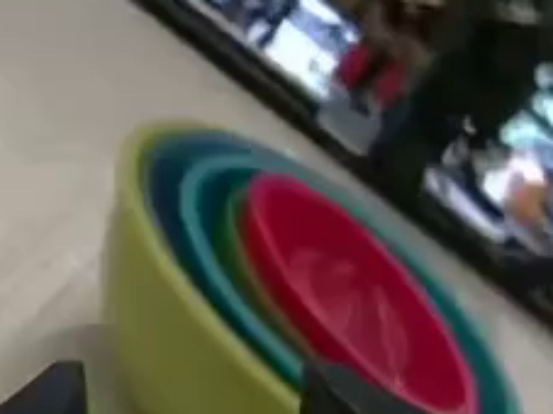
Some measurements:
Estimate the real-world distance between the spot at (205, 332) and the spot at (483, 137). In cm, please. 40.7 cm
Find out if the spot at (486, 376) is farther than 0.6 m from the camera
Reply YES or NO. NO
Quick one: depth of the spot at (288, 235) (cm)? 34.0 cm
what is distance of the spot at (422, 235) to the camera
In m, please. 0.763 m
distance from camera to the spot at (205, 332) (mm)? 244 mm
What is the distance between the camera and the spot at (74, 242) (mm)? 402 mm
